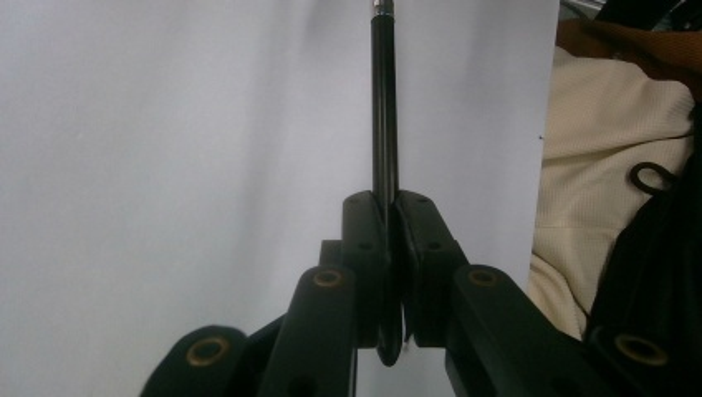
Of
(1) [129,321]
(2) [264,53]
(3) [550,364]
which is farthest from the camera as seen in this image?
(2) [264,53]

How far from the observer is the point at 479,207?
0.181 m

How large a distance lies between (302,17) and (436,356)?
0.185m

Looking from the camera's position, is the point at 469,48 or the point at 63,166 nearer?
the point at 63,166

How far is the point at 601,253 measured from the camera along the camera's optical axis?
0.267 meters

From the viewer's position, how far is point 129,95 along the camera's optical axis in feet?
0.560

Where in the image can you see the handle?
[383,106]

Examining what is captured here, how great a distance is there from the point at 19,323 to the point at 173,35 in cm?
14.4

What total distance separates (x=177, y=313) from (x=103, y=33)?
0.142m

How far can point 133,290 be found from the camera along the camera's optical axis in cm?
14.9

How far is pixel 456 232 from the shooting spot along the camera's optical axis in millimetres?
176

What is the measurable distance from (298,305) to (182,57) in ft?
0.543

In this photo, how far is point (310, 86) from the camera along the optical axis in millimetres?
185

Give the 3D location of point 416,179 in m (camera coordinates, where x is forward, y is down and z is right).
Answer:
(0.180, -0.010, 0.032)

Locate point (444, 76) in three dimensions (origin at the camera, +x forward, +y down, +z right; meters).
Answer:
(0.199, -0.068, 0.052)

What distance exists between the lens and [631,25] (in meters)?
0.394

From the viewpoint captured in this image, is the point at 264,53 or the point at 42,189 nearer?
the point at 42,189

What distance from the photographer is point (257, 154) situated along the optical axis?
0.172 m
